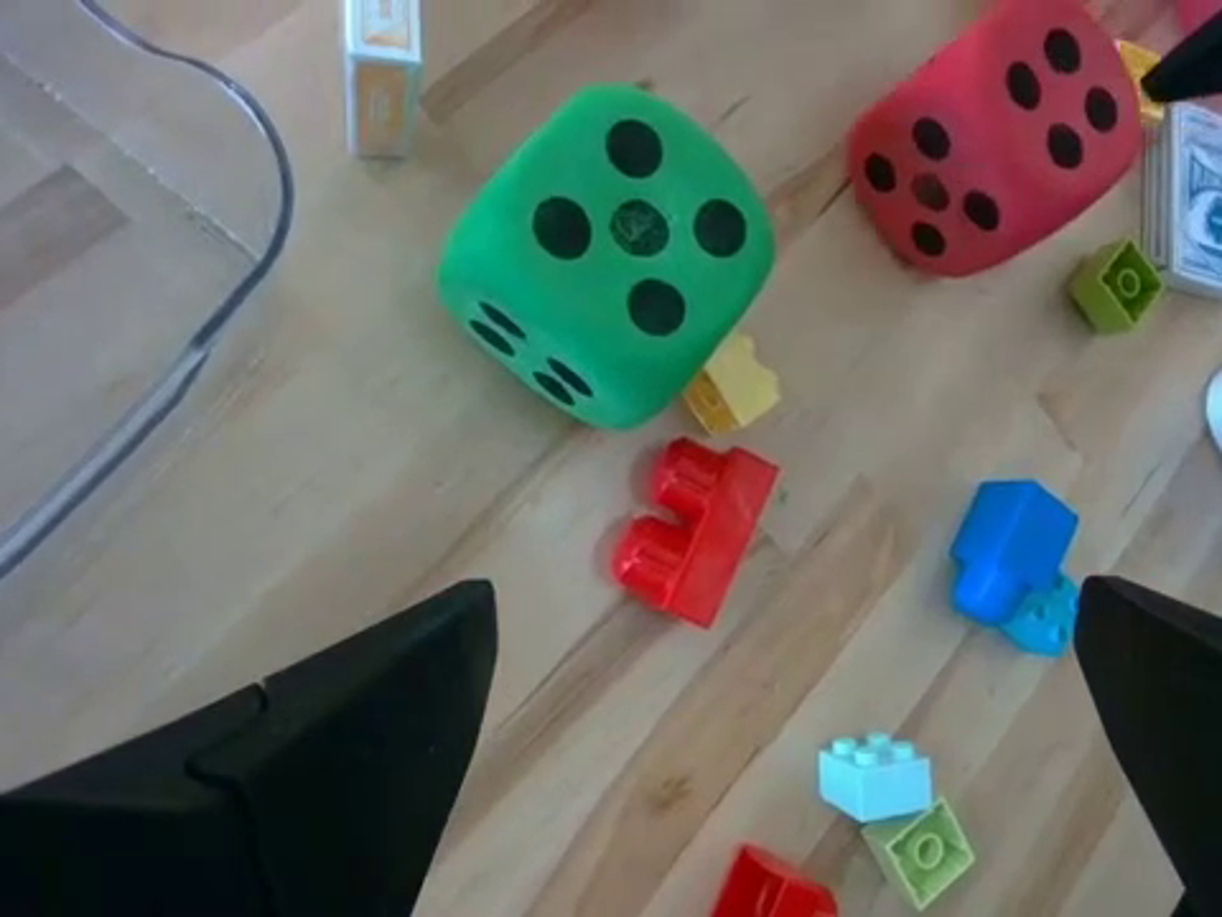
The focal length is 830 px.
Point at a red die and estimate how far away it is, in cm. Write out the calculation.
Pixel: (994, 149)
Endpoints: (933, 61), (1066, 222)
Apparent size = √((1066 − 933)² + (222 − 61)²) = 209 px
True size ≈ 7.5 cm
Depth = focal length × true size / apparent size = 830 × 7.5 / 209 = 29.8 cm
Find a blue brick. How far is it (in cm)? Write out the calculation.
Pixel: (874, 773)
Endpoints: (821, 778), (930, 778)
Apparent size = 930 − 821 = 109 px
True size ≈ 4.2 cm
Depth = focal length × true size / apparent size = 830 × 4.2 / 109 = 32.0 cm
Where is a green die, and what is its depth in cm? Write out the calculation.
Pixel: (607, 258)
Endpoints: (512, 156), (709, 352)
Apparent size = √((709 − 512)² + (352 − 156)²) = 278 px
True size ≈ 7.6 cm
Depth = focal length × true size / apparent size = 830 × 7.6 / 278 = 22.7 cm
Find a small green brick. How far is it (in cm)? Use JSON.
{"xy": [920, 844], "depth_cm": 33.2}
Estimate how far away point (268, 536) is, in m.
0.26
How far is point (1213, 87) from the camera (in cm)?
24.4
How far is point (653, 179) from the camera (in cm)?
23.6
